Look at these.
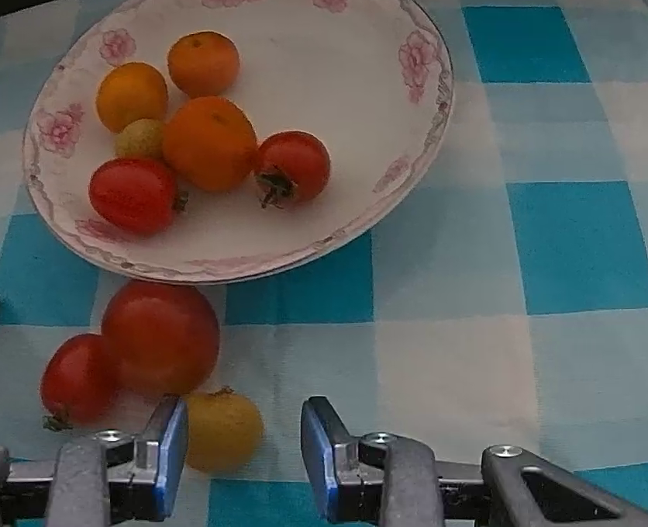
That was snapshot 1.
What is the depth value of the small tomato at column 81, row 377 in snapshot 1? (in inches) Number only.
7.3
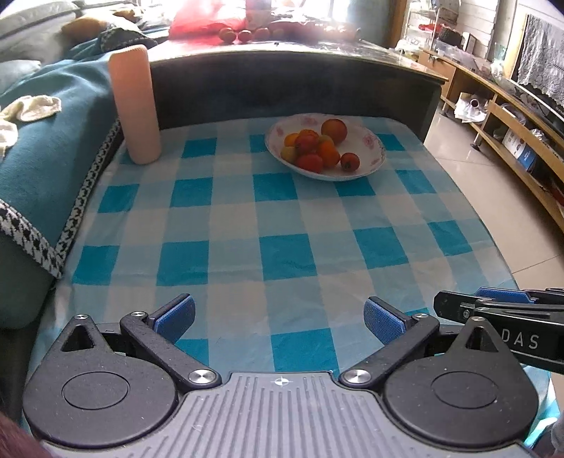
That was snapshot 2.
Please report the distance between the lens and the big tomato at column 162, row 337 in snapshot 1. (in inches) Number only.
7.0
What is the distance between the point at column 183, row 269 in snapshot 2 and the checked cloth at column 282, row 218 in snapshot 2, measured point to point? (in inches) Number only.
5.1
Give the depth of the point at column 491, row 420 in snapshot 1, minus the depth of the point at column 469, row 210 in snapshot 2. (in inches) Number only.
-6.1
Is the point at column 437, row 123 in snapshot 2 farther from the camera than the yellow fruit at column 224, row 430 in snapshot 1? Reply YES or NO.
YES
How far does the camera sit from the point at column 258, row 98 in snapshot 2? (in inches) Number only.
16.9
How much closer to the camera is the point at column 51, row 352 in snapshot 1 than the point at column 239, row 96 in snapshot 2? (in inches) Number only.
8.2
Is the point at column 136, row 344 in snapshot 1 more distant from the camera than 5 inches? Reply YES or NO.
YES
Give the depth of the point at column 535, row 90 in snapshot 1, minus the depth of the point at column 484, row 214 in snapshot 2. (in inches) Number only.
-21.3
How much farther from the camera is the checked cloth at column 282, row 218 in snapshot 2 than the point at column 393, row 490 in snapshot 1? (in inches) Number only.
9.3
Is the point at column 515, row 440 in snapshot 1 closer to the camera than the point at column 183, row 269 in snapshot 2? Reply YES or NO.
YES
